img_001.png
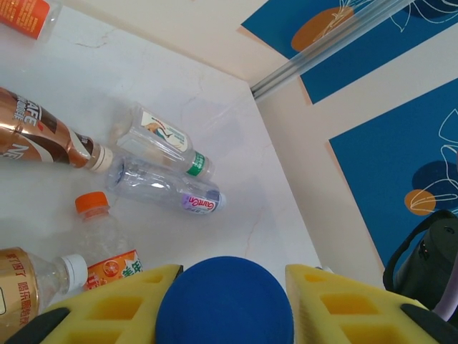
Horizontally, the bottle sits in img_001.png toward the left.
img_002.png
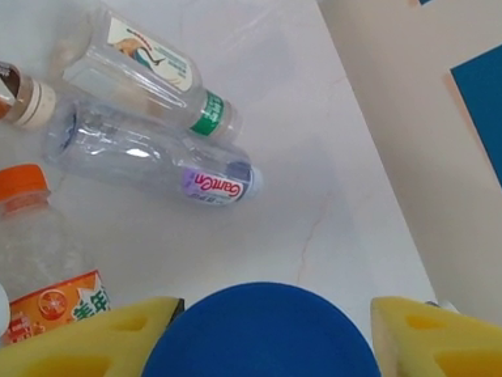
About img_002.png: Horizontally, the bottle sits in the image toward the left.
